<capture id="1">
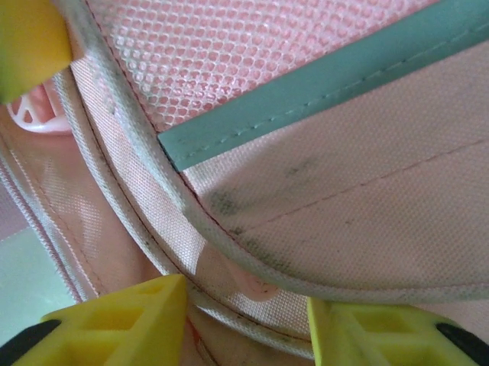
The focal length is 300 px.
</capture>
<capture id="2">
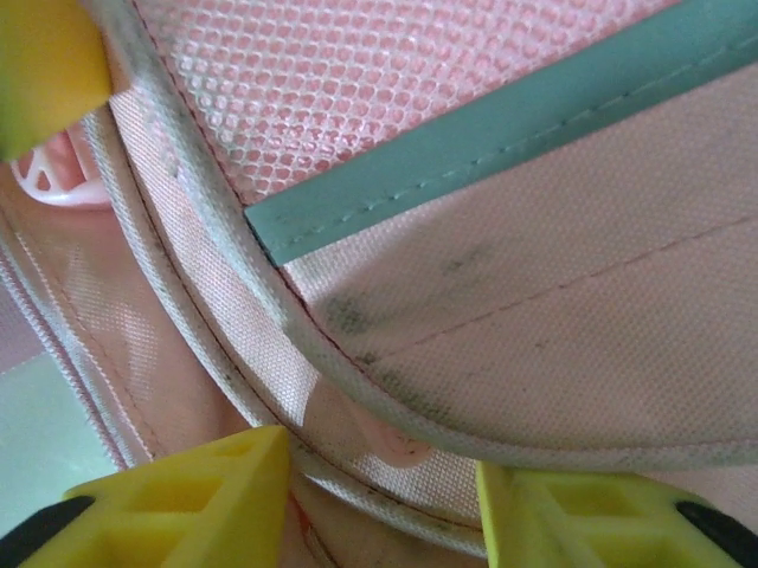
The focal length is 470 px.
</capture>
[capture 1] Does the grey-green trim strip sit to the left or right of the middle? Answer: right
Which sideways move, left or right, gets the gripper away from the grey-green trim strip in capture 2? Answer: left
